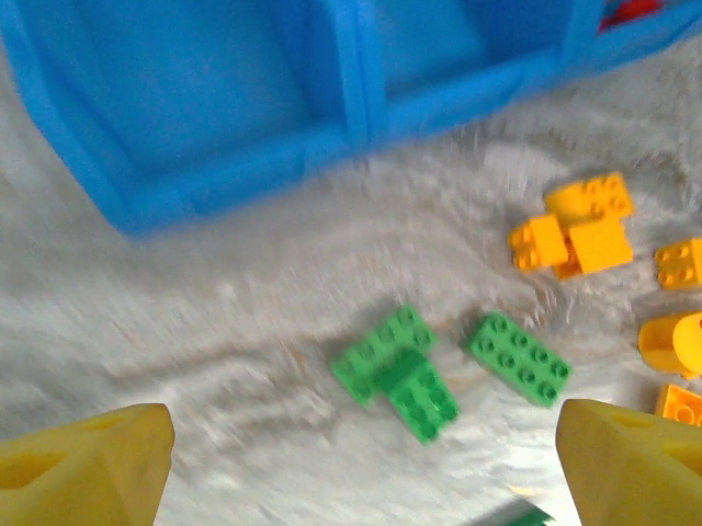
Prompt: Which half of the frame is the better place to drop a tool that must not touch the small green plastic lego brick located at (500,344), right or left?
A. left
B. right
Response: A

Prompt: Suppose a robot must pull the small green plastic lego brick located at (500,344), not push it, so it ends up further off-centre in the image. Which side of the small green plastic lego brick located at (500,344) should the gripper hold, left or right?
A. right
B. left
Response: A

